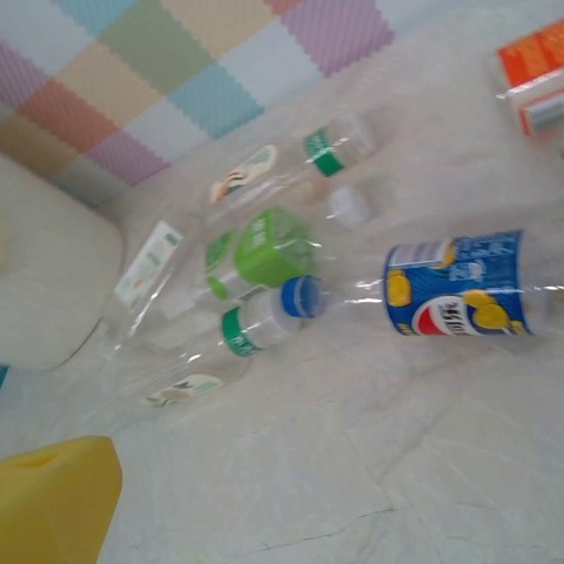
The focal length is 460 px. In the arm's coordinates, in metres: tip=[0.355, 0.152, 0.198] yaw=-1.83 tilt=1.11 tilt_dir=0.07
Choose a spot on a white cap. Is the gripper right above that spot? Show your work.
White cap: pixel (349, 206)
Spot straight below the gripper: (550, 520)
Error right in the image ≈ -0.084 m
Error up in the image ≈ 0.208 m
Image right, in the arm's axes = (cos(yaw), sin(yaw)) = (cos(-1.83), sin(-1.83)) = (-0.256, -0.967)
Image up, in the arm's axes = (-sin(yaw), cos(yaw)) = (0.967, -0.256)
Move = error right × image right + error up × image up = -0.084 × (-0.256, -0.967) + 0.208 × (0.967, -0.256) = (0.223, 0.028) m
Goal = tip + move = (0.355, 0.152) + (0.223, 0.028) = (0.578, 0.180) m
Length of the move = √(0.223² + 0.028²) = 0.225 m
Lined up (within 0.02 m)? 0.225 ≥ 0.02, so no
